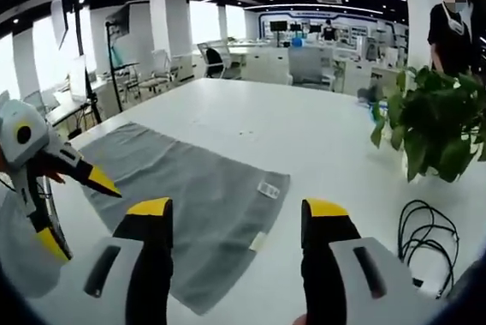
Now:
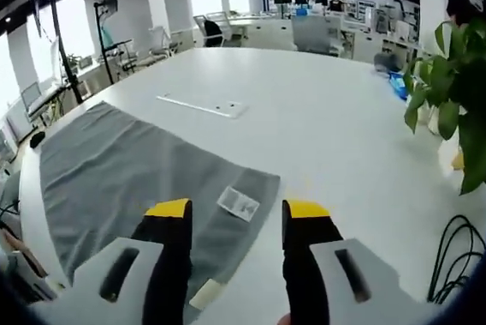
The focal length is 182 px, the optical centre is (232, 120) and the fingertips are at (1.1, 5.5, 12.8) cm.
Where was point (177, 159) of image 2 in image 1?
[222, 166]
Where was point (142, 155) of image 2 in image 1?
[193, 165]
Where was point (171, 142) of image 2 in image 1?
[213, 156]
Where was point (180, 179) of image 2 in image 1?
[228, 178]
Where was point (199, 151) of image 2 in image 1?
[235, 161]
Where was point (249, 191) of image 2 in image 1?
[273, 183]
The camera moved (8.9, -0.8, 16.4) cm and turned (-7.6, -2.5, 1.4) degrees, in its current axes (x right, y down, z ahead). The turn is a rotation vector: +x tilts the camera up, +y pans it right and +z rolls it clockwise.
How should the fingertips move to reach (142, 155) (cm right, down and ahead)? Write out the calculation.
In image 1: (193, 165)
Lens distortion: too large to triangulate
Depth ≈ 30.6 cm
Right of the camera ≈ -16.9 cm
Down from the camera ≈ 6.5 cm
Offset = (right, down, depth) - fingertips = (-16.9, 6.5, 30.6) - (1.1, 5.5, 12.8) = (-18.0, 1.0, 17.8) cm
Between the fingers? no
